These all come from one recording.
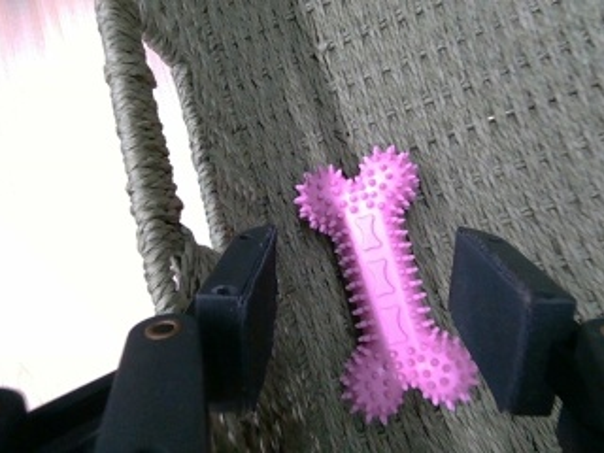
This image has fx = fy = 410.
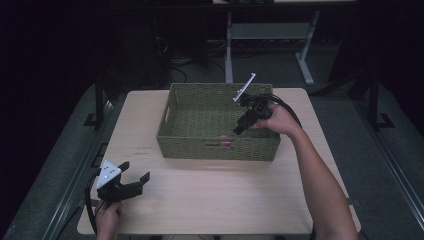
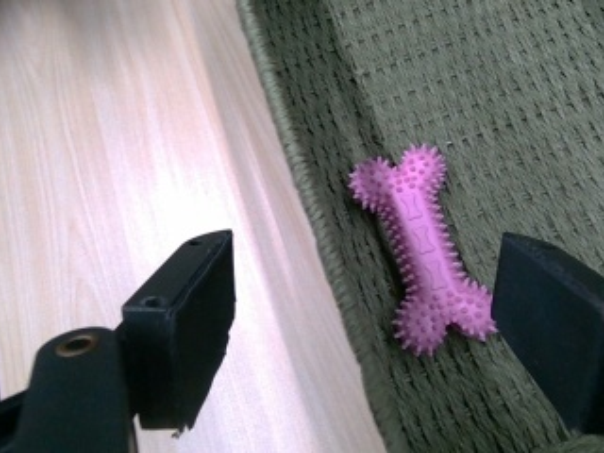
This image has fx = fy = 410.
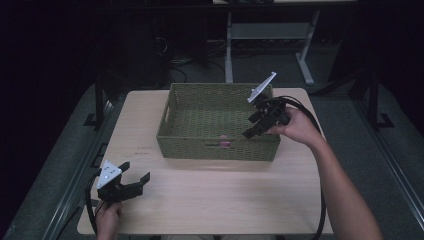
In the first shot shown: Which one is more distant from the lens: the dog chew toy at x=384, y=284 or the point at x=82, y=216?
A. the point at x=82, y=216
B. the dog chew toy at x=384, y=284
A.

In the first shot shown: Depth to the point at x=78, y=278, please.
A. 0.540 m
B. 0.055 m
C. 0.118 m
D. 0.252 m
D.

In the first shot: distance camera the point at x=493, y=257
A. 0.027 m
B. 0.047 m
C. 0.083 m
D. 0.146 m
C.

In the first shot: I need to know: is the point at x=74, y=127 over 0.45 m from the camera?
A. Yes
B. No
B.

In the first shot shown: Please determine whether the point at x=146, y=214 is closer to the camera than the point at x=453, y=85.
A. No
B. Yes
B.

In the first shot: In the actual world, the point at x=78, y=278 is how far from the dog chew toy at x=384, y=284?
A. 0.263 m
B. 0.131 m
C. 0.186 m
C.

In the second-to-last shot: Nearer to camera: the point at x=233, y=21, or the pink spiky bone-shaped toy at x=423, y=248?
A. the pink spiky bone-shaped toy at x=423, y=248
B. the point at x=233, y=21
A.

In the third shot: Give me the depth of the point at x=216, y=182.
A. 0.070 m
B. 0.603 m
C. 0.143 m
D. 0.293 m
D.

